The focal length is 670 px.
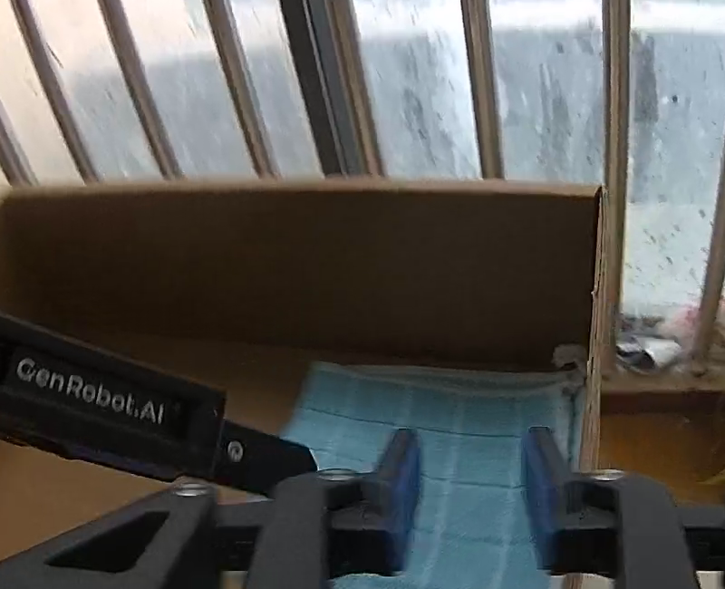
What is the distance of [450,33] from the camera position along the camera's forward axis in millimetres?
570

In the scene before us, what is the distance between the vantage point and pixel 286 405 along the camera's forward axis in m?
0.347

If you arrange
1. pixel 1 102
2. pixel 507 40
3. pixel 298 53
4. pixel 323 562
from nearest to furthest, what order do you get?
pixel 323 562 < pixel 507 40 < pixel 298 53 < pixel 1 102

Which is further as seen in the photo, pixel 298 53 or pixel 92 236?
pixel 298 53

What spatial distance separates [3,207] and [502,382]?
12.63 inches

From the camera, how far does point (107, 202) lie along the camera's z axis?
1.185 ft

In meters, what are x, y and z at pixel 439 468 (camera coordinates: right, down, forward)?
(0.033, 0.076, 0.287)

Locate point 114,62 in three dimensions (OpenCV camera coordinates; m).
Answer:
(-0.274, -0.243, 0.664)

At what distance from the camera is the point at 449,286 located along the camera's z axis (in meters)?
0.323

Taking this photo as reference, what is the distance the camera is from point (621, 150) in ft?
1.985

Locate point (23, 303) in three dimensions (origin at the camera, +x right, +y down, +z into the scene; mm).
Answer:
(-227, 6, 408)

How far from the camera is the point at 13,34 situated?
658 mm

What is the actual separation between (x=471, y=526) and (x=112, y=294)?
0.265 m

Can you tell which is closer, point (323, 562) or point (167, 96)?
point (323, 562)

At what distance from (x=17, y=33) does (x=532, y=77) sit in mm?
568

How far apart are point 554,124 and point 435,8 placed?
16.0 cm

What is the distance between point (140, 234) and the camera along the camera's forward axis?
368 millimetres

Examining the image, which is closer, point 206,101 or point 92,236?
point 92,236

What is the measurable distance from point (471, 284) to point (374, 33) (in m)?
0.356

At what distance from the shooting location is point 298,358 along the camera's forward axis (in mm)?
369

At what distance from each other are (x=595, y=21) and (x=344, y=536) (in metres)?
0.554

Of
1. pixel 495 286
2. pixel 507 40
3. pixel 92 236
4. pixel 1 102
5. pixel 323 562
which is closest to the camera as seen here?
pixel 323 562

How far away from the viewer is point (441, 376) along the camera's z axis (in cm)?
32.1
